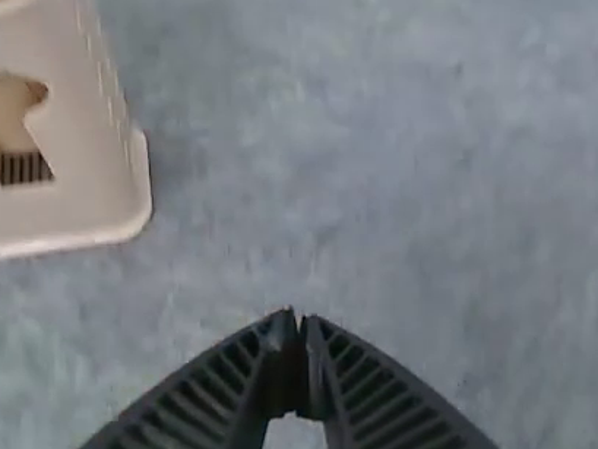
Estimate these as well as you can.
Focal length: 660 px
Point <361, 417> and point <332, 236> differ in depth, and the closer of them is point <361, 417>.
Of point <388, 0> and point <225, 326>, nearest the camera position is point <225, 326>.
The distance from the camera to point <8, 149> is 0.27 meters.
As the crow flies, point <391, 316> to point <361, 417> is 0.21 meters.
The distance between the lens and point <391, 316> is 0.31 meters.
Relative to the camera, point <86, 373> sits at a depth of 0.30 meters.
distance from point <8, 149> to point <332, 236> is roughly 0.15 meters
